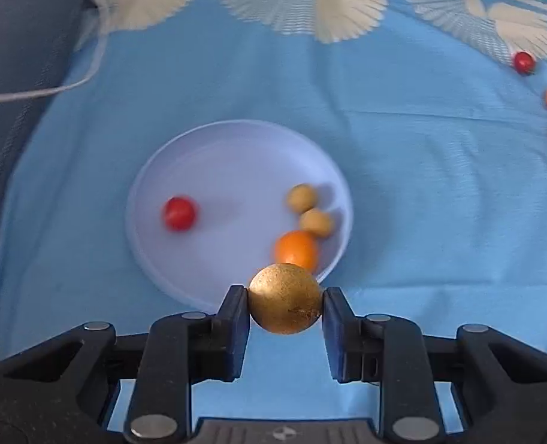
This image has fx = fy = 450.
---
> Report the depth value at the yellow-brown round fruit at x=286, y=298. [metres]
Close to 0.136 meters.
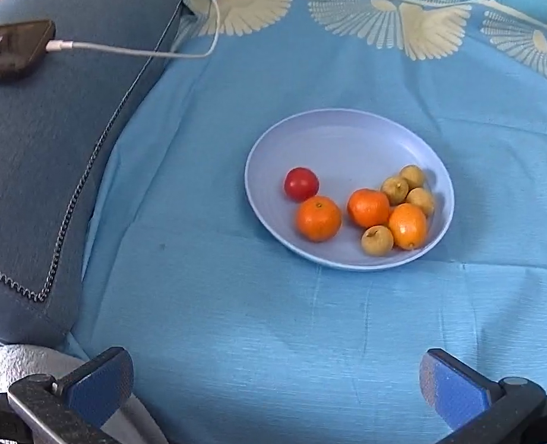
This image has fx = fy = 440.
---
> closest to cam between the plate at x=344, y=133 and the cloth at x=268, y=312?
The cloth is closest.
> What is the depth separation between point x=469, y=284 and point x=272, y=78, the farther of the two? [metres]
About 0.163 meters.
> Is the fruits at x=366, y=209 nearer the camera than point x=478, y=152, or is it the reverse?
The fruits at x=366, y=209 is closer to the camera.
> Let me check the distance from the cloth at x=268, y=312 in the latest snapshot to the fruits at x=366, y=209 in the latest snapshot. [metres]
It's about 0.118 meters.
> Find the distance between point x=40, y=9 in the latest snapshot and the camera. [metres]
0.348 meters, roughly.
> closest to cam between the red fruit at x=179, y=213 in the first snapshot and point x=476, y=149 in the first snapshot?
The red fruit at x=179, y=213 in the first snapshot, it seems.
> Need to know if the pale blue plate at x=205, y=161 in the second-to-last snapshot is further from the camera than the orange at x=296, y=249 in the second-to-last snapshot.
yes
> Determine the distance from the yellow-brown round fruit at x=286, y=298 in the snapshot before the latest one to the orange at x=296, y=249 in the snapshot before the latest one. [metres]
Approximately 0.218 meters.
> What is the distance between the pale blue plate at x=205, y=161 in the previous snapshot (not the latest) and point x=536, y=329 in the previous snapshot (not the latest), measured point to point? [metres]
approx 0.347 meters
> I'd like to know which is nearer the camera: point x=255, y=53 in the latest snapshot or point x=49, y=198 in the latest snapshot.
point x=49, y=198 in the latest snapshot
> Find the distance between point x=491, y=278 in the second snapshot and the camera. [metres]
Approximately 0.350 meters.
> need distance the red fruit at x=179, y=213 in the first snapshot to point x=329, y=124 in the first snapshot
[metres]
0.188 meters or so.
